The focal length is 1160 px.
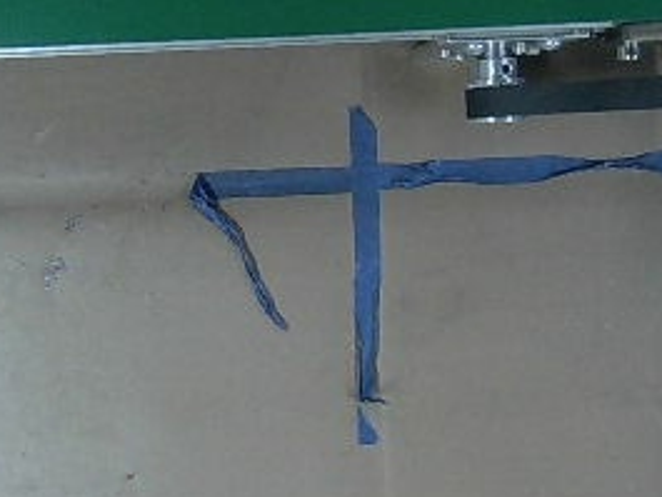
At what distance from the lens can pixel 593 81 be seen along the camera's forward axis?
1.275 ft

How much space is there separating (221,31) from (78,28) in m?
0.04

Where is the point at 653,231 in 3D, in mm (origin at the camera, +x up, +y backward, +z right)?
(6, -449, 123)

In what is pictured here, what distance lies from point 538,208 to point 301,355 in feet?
0.35

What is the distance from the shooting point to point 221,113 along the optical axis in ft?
1.43

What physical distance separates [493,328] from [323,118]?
10.3 centimetres

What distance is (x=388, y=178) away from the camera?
1.447 ft

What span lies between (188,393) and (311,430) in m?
0.05

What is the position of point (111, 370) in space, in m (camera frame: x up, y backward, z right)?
(-0.047, -0.440, -0.084)

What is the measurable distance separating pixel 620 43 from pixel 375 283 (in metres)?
0.13

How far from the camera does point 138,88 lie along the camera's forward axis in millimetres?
433

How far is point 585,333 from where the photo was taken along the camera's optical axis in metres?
0.45

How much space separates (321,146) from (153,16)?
0.325ft

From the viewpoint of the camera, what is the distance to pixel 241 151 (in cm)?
43.7

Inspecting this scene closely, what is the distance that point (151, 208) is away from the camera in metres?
0.44

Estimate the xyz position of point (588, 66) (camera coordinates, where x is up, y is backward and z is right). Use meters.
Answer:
(0.060, -0.388, 0.084)

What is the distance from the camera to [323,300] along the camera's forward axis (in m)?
0.44

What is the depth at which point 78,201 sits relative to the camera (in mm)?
434
